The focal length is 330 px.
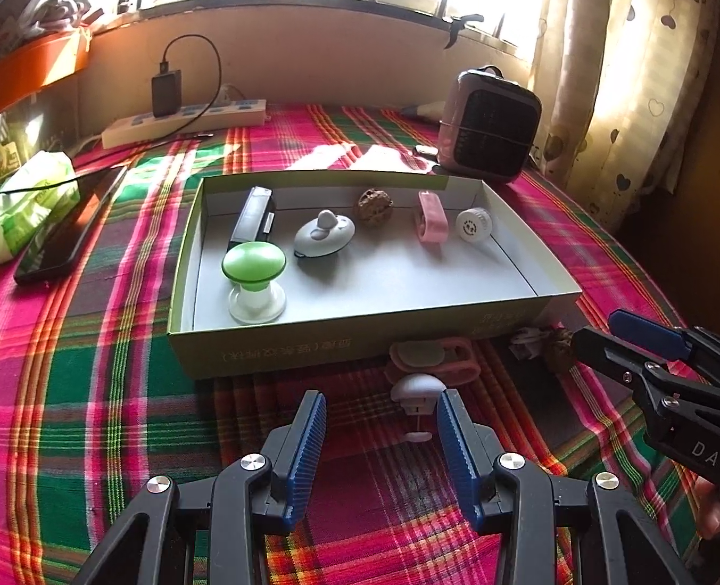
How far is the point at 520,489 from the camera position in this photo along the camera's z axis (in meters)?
0.060

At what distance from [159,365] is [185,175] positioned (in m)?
0.216

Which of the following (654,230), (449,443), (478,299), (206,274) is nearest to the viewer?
(449,443)

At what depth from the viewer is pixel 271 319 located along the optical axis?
0.170 metres

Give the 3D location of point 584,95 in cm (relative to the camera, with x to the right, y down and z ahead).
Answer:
(36.3, -34.1, 37.8)

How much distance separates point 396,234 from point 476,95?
20.1 cm

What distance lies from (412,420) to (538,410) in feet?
0.252

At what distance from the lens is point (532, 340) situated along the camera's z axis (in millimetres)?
179

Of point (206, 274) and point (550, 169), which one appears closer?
point (206, 274)

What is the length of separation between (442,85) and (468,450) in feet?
2.190

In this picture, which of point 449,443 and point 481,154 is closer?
point 449,443

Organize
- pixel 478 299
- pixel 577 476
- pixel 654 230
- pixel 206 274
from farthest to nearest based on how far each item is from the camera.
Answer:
pixel 654 230, pixel 478 299, pixel 206 274, pixel 577 476

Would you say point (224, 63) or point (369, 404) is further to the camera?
point (224, 63)

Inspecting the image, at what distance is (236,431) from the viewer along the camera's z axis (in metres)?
0.129

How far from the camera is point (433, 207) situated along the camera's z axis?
0.795 feet

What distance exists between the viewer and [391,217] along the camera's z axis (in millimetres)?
262

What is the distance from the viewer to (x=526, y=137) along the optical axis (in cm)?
32.2

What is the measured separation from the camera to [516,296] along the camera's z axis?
22.0 centimetres

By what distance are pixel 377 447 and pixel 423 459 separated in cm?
2.2

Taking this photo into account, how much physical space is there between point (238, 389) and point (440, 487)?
0.104 metres

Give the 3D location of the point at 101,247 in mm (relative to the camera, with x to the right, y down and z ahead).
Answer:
(-203, -39, 196)

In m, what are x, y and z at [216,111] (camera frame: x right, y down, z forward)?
(-0.200, -0.252, 0.374)

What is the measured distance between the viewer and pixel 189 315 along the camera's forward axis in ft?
0.506
